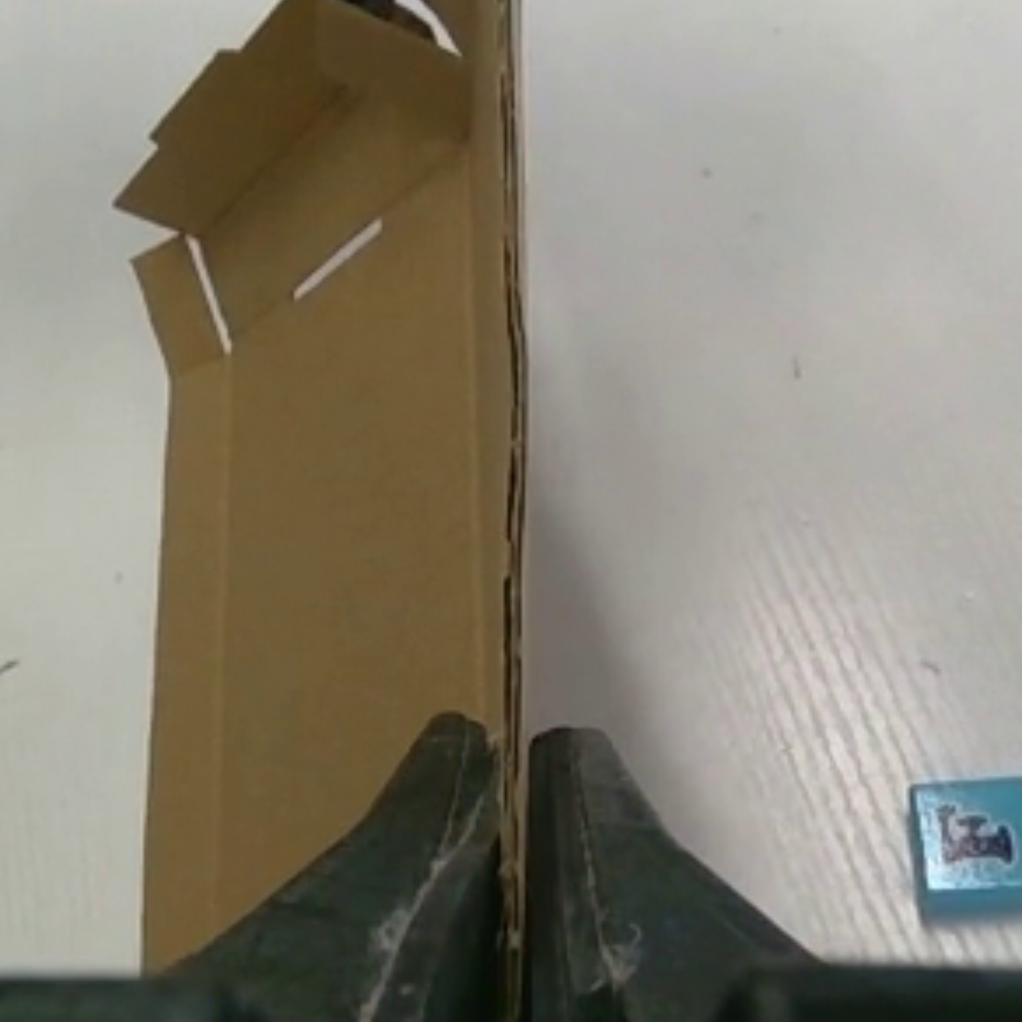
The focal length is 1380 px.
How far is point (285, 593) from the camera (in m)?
0.364
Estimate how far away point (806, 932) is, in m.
0.353
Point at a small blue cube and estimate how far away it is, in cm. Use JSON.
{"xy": [974, 834], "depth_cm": 33.7}
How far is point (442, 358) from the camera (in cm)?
32.9
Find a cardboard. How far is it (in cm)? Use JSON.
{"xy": [327, 176], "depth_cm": 37.3}
